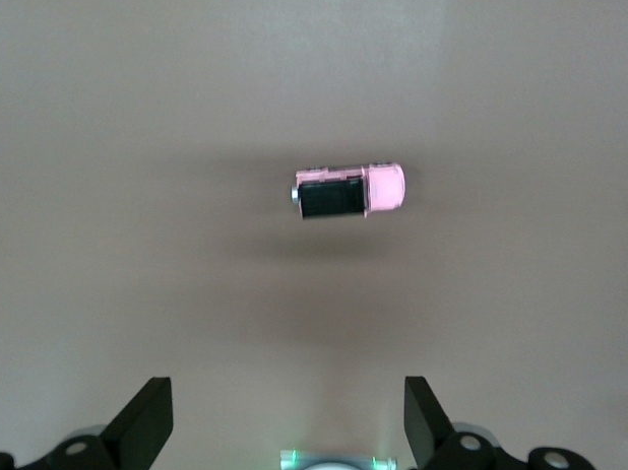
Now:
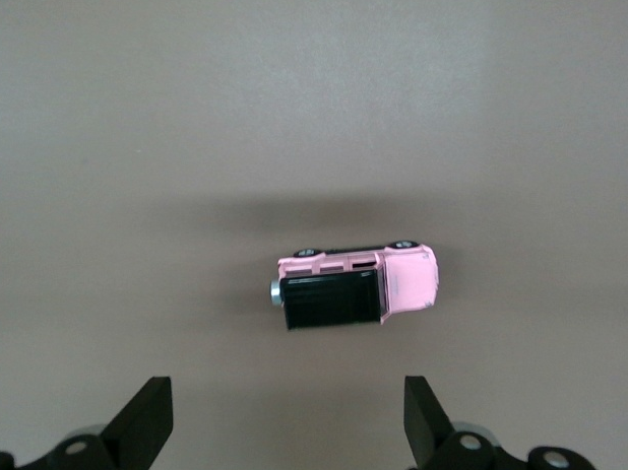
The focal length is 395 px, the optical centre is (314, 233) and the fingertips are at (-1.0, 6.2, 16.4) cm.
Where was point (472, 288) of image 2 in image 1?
[429, 197]
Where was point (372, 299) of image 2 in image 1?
[359, 199]
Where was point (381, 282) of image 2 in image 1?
[365, 188]
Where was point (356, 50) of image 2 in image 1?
[352, 24]
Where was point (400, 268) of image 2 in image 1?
[379, 179]
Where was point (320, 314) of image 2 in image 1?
[324, 208]
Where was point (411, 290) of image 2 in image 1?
[385, 195]
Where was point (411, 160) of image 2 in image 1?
[389, 105]
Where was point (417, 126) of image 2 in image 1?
[394, 80]
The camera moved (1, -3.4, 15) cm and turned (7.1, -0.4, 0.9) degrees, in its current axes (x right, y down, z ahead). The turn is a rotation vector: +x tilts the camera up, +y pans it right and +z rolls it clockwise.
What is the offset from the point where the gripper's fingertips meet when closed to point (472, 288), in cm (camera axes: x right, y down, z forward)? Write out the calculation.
Match in image 1: (429, 197)
Lens distortion: small
Corrected for the turn = (429, 197) rotated by (-7.1, 0.4, -0.9) degrees = (431, 244)
Disparity in y = 244 − 288 = -44 px
Pixels from centre = 244 − 233 = 11 px
Depth = (focal length × move down − pixels from centre × move ahead) ÷ disparity = (395 × (-3.4) − 11 × 15) ÷ (-44) = (-1343 − 165) ÷ (-44) = -1508 ÷ (-44) = 34.3 cm
Right of the camera = (x − centre x) × depth ÷ focal length = (472 − 314) × 34.3 ÷ 395 = 13.7 cm
Down from the camera = (y − centre y) × depth ÷ focal length = (288 − 233) × 34.3 ÷ 395 = 4.8 cm
From the fingertips = (right, down, depth) − fingertips = (13.7, 4.8, 34.3) − (-1.0, 6.2, 16.4) = (14.7, -1.4, 17.9) cm
Between the fingers? no
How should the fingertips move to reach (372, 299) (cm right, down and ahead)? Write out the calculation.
Match in image 1: (359, 199)
Lens distortion: small
Corrected for the turn = (359, 199) rotated by (-7.1, 0.4, -0.9) degrees = (362, 247)
Disparity in y = 247 − 299 = -52 px
Pixels from centre = 247 − 233 = 14 px
Depth = (focal length × move down − pixels from centre × move ahead) ÷ disparity = (395 × (-3.4) − 14 × 15) ÷ (-52) = (-1343 − 210) ÷ (-52) = -1553 ÷ (-52) = 29.9 cm
Right of the camera = (x − centre x) × depth ÷ focal length = (372 − 314) × 29.9 ÷ 395 = 4.4 cm
Down from the camera = (y − centre y) × depth ÷ focal length = (299 − 233) × 29.9 ÷ 395 = 5.0 cm
From the fingertips = (right, down, depth) − fingertips = (4.4, 5.0, 29.9) − (-1.0, 6.2, 16.4) = (5.4, -1.2, 13.5) cm
Between the fingers? no
